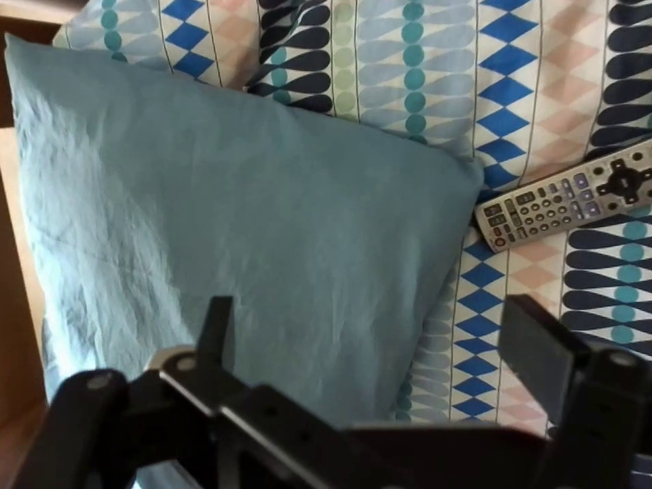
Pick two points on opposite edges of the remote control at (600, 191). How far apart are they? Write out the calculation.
Physical size ≈ 4.7 cm
Endpoints: (589, 161), (609, 216)
Size in the image = √((609 − 589)² + (216 − 161)²) = 59 px
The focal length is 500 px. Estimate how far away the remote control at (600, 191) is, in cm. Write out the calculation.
Depth = focal length × physical size ÷ size in the image = 500 × 4.7 ÷ 59 = 39.8 cm
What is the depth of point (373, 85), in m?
0.439
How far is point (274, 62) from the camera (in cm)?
47.6
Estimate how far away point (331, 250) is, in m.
0.437
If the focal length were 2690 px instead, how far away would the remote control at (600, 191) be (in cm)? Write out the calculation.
Depth = focal length × physical size ÷ size in the image = 2690 × 4.7 ÷ 59 = 214.3 cm
